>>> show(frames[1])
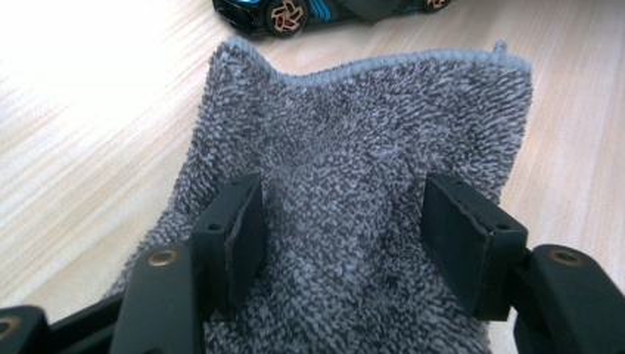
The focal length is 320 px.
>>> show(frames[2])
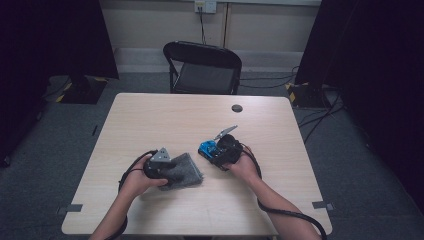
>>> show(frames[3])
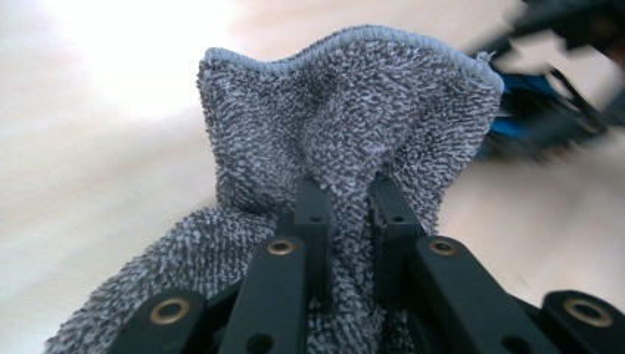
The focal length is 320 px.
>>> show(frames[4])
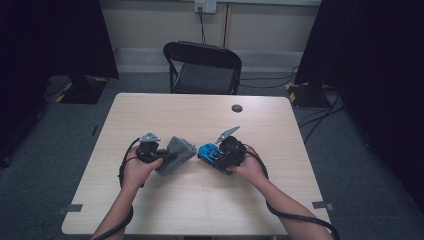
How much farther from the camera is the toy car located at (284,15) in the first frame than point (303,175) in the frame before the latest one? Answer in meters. 0.055
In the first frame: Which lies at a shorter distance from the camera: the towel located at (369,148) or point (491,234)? point (491,234)
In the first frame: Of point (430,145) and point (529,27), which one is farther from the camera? point (529,27)
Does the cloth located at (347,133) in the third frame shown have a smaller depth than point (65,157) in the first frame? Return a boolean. True
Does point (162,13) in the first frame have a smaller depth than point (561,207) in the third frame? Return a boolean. True
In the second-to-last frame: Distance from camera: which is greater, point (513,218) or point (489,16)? point (489,16)
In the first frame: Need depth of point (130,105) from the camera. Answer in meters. 0.144
